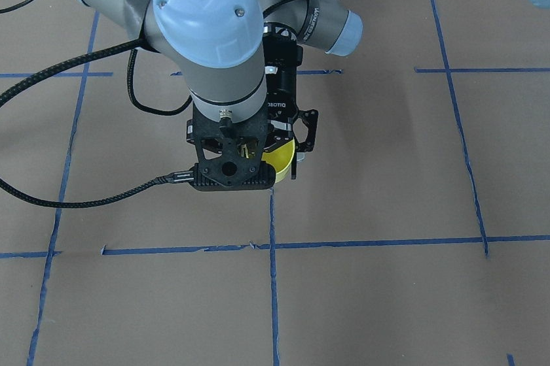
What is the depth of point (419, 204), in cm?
88.2
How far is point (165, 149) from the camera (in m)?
0.905
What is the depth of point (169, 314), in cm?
78.0
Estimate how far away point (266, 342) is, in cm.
76.5
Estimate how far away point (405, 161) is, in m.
0.921
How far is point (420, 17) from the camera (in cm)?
107.7
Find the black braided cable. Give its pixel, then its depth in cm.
(178, 176), 44.6 cm
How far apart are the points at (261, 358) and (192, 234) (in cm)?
25.6
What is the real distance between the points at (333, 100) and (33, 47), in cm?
67.4
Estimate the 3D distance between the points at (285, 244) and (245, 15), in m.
0.563
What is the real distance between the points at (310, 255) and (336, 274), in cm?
5.8
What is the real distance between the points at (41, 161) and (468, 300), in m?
0.850
